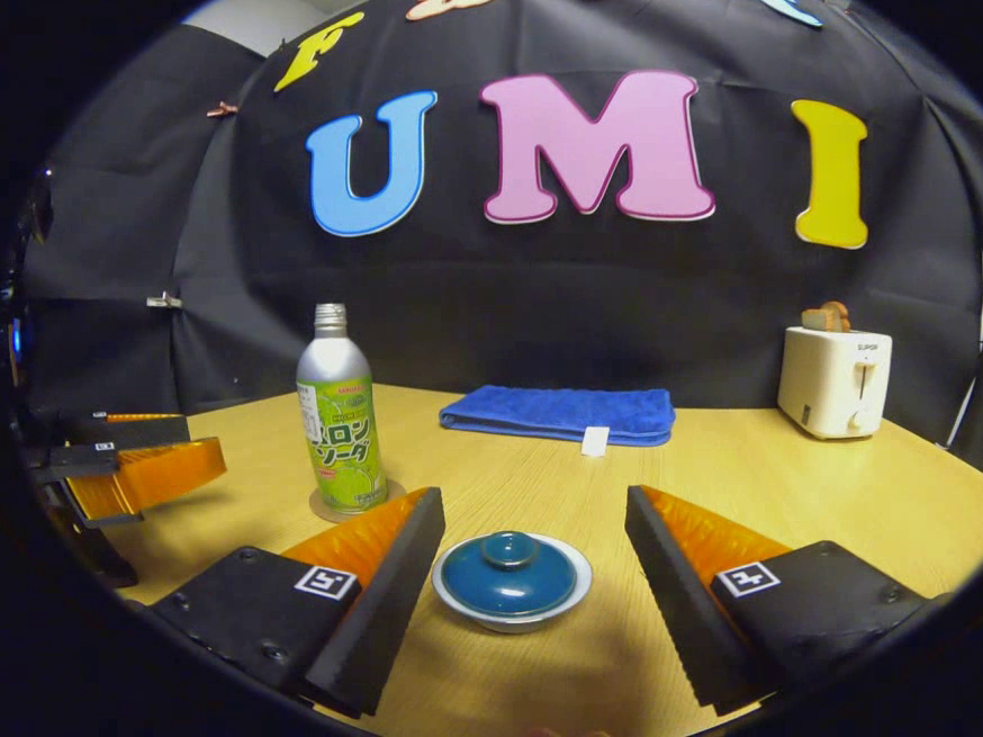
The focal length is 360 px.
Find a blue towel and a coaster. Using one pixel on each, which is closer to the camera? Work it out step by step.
Blue towel: pixel (523, 412), depth ~ 56.9 cm
Coaster: pixel (323, 510), depth ~ 25.7 cm
Depths: 25.7 < 56.9
Closer to the camera: coaster
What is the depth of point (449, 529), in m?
0.262
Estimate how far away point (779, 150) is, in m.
0.419
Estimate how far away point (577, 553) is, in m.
0.167
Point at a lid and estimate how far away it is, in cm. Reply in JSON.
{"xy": [508, 575], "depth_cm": 13.8}
